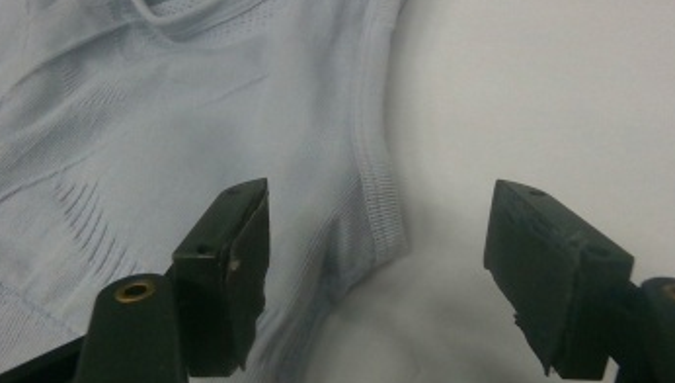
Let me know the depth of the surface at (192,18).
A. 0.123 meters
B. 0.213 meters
B

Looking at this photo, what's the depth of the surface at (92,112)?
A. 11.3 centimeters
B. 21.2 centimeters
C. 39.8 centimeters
B

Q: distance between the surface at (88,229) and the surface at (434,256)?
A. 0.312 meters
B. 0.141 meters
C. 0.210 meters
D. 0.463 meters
B

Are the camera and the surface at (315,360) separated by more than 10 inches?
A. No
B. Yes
A

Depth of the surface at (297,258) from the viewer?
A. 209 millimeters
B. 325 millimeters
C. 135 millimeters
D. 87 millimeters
C

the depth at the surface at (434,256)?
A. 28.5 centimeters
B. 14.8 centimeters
B

